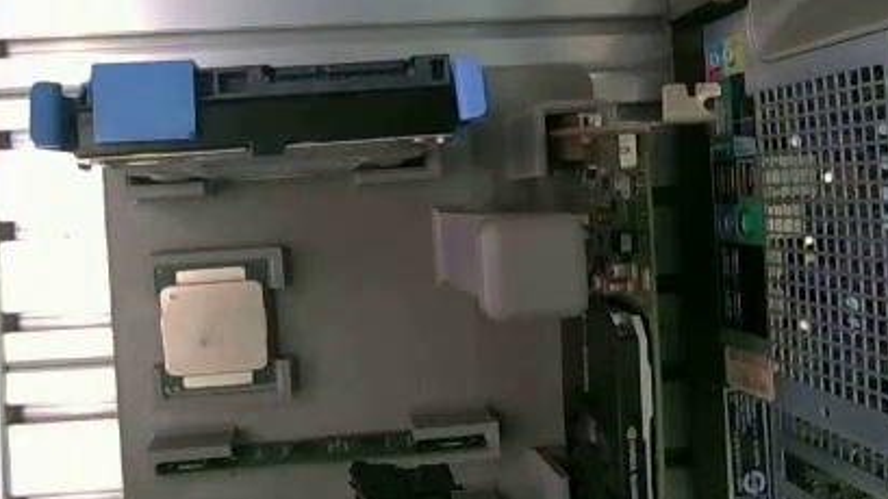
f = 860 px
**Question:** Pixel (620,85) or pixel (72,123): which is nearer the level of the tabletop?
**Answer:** pixel (620,85)

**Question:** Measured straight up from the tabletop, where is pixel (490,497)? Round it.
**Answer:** about 2 centimeters

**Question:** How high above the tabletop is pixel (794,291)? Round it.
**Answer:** about 7 centimeters

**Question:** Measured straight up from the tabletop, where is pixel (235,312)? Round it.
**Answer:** about 2 centimeters

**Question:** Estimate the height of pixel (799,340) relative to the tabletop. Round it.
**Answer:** about 8 centimeters

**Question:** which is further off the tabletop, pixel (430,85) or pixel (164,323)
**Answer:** pixel (430,85)

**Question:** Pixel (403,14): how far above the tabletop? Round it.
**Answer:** about 0 centimeters

